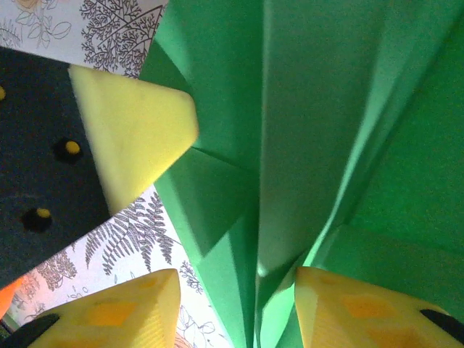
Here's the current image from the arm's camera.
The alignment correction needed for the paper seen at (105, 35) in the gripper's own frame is 6.8 cm to the left and 7.5 cm up.
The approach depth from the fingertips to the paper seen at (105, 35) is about 9.5 cm.
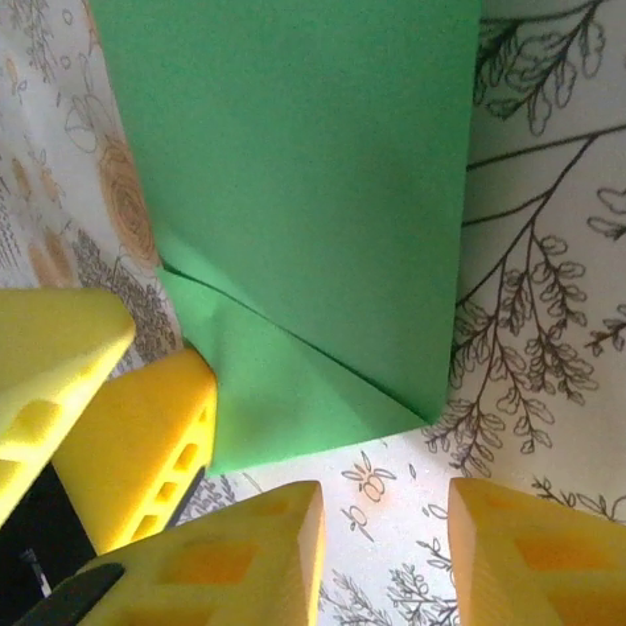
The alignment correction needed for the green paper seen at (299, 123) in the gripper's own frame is 1.5 cm to the left and 6.3 cm up.
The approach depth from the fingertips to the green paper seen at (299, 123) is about 2.4 cm.
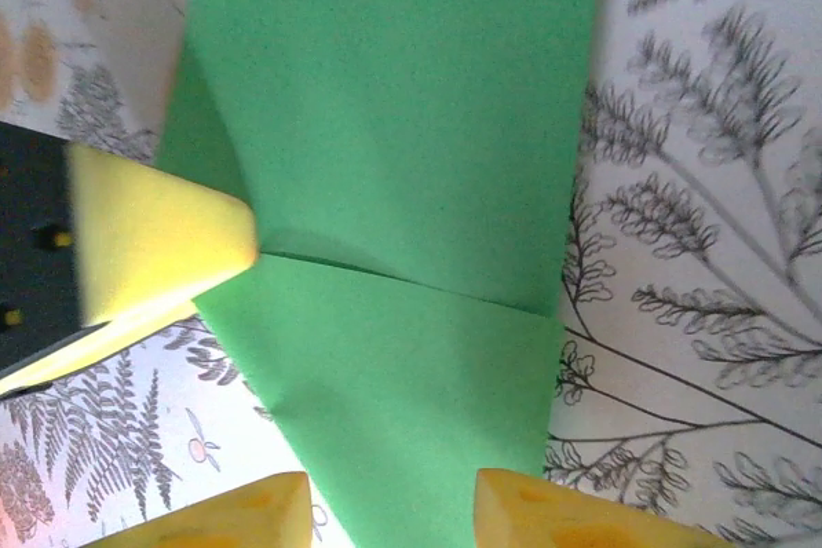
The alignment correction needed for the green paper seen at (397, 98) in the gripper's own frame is 0.1 cm to the right and 6.1 cm up.
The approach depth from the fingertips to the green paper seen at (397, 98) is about 4.7 cm.
